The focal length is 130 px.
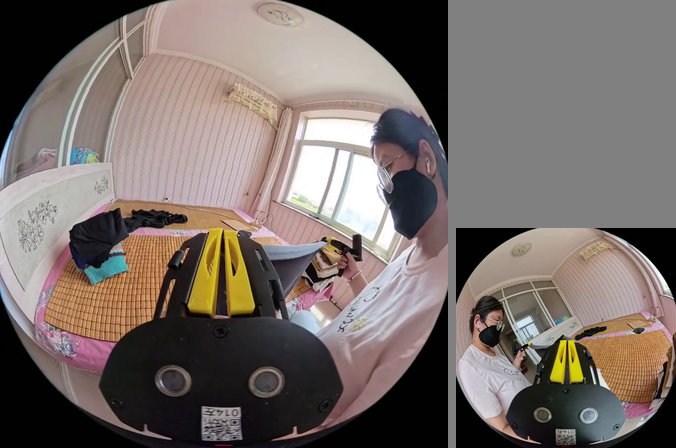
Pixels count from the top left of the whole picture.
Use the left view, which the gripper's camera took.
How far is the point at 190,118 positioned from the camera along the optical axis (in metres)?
1.456

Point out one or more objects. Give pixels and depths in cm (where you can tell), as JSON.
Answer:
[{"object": "gray short-sleeve garment", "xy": [292, 261]}, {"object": "orange bamboo mat", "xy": [116, 289], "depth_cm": 53.7}, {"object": "pink floral bed", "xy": [65, 343]}]

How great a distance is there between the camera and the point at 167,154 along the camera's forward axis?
5.238 ft

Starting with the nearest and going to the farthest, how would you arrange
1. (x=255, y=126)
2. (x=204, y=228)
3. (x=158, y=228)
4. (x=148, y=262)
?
(x=148, y=262) → (x=158, y=228) → (x=204, y=228) → (x=255, y=126)

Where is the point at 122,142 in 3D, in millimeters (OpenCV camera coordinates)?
(-1359, -1127, 1171)

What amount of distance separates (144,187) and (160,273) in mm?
1503

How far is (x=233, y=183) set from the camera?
2.387m

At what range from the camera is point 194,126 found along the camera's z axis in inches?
60.87

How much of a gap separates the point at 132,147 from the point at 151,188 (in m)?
0.677

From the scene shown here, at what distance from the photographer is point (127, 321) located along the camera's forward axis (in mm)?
418

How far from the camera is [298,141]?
80.85 inches

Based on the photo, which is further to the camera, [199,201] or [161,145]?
[199,201]

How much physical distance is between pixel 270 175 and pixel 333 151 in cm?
130.5

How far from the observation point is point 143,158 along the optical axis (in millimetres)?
1457

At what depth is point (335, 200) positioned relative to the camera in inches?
66.10

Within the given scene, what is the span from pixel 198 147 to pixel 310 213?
2148 millimetres

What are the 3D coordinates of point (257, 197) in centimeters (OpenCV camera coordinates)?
(69.2, -68.4, 276.9)

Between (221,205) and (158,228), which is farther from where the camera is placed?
(221,205)
